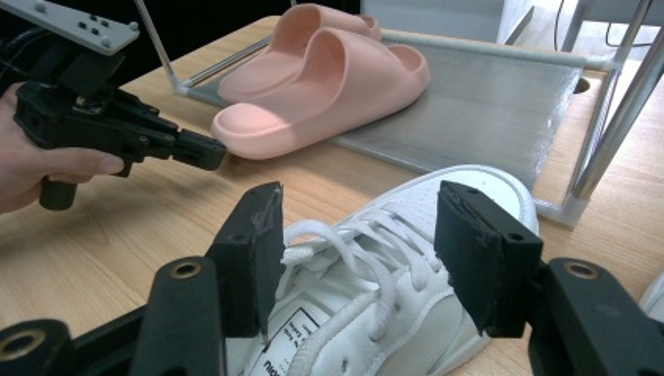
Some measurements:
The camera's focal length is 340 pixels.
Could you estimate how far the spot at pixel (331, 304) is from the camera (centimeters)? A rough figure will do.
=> approx. 15 centimeters
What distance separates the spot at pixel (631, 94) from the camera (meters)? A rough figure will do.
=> approx. 0.17 meters
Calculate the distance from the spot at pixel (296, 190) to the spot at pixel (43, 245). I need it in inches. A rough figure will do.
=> approx. 9 inches
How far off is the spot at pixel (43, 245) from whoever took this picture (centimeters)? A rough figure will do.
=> approx. 29 centimeters
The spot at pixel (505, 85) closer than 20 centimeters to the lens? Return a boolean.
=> false
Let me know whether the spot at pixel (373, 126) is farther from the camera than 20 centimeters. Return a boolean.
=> true
